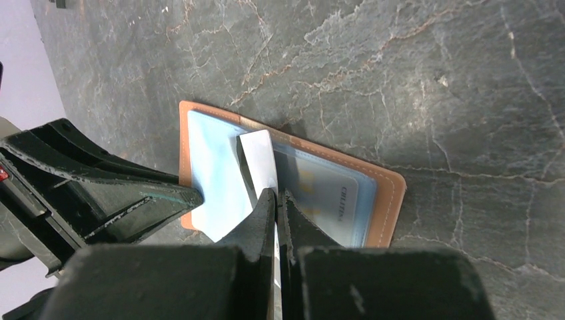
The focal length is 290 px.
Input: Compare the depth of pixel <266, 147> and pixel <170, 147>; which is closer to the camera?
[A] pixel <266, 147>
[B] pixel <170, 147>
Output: [A] pixel <266, 147>
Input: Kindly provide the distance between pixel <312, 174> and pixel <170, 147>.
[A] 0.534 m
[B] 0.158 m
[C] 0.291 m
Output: [B] 0.158 m
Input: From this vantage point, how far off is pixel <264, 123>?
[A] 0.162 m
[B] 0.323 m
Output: [A] 0.162 m
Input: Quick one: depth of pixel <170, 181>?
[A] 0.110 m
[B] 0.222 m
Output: [B] 0.222 m
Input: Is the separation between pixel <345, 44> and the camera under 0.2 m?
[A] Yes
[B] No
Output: [A] Yes
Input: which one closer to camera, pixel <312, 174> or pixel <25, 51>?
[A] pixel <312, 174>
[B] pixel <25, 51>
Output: [A] pixel <312, 174>
